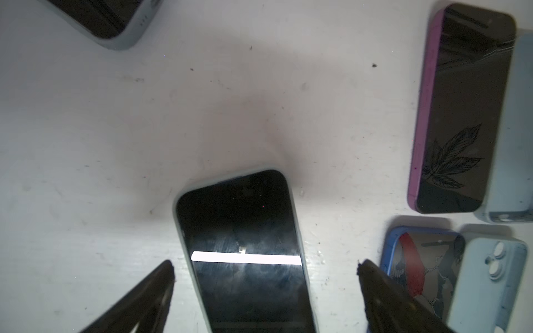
- fingertip centering move for the pale blue-grey phone case @ (482, 294): right by 8.3 in; down by 3.9 in
- the pale blue-grey phone case @ (482, 294) forward distance from tips along the approach axis: 1.8 in
